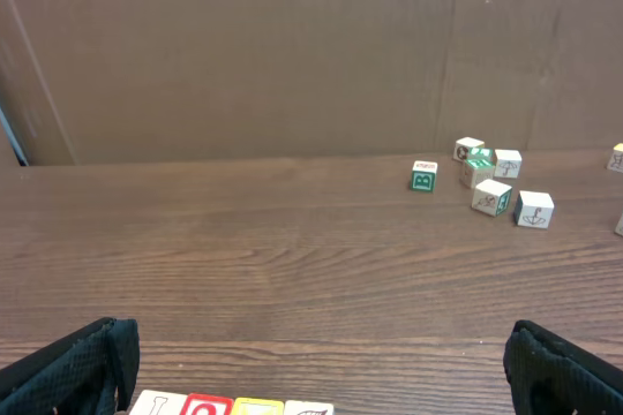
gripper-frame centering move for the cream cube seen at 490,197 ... 8.1 inches right, then 4.1 inches down
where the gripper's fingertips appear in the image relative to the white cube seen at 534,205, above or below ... below
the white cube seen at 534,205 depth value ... 15.6 inches
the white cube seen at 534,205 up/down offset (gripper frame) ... 3.9 inches down
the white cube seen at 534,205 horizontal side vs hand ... right
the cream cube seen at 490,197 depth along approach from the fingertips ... 12.5 inches
